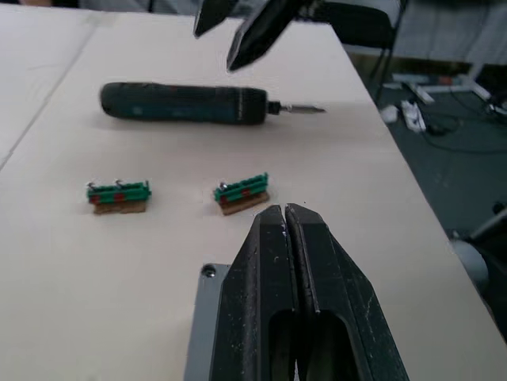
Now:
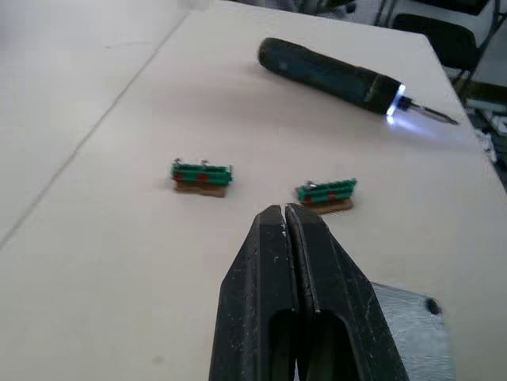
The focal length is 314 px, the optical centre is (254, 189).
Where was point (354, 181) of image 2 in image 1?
[266, 175]
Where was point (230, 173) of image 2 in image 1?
[147, 187]
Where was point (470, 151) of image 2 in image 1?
[374, 129]
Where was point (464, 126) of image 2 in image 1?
[368, 107]
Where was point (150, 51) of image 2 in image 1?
[60, 74]
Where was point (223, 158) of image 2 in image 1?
[143, 173]
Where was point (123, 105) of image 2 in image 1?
[35, 136]
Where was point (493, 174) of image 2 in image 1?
[394, 147]
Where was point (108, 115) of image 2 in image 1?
[19, 148]
